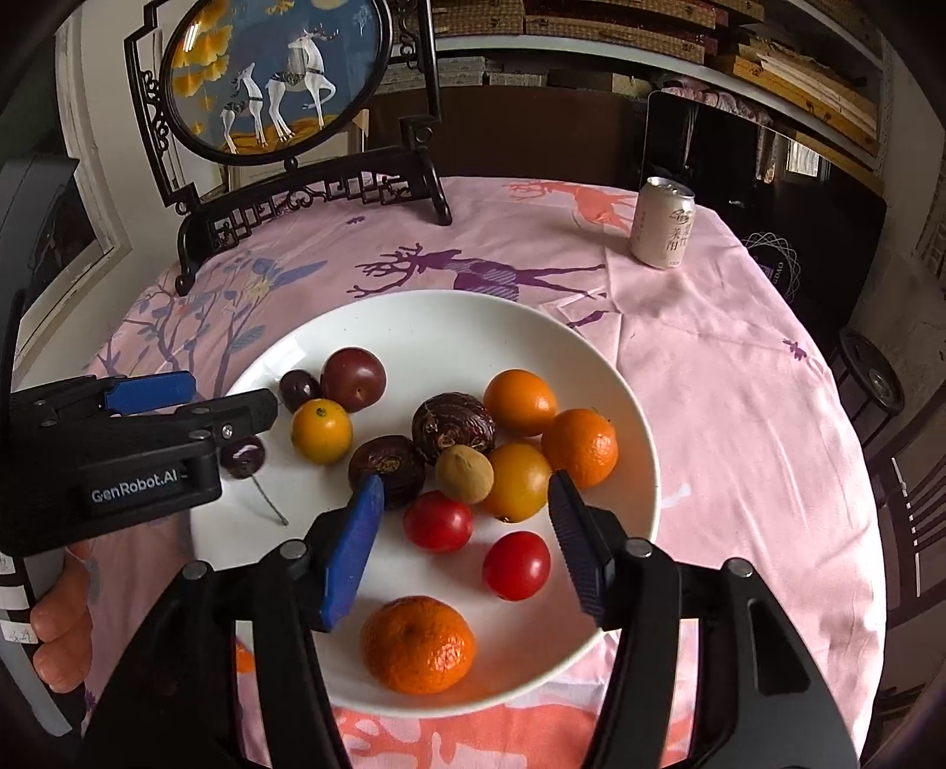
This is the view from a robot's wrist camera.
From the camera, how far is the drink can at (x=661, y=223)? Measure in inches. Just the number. 11.9
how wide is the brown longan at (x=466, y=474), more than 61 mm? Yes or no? no
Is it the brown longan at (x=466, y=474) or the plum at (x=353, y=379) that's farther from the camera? plum
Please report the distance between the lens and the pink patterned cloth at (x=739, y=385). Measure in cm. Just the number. 22.4
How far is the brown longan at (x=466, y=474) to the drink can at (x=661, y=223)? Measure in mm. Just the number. 319
